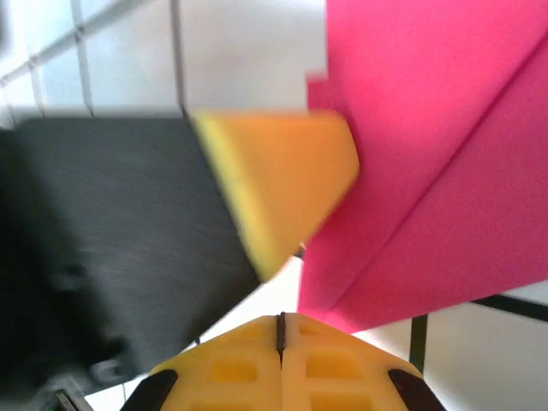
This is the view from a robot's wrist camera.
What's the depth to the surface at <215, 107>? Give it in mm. 128 millimetres
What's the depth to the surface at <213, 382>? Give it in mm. 61 millimetres
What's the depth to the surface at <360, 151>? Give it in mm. 91 millimetres
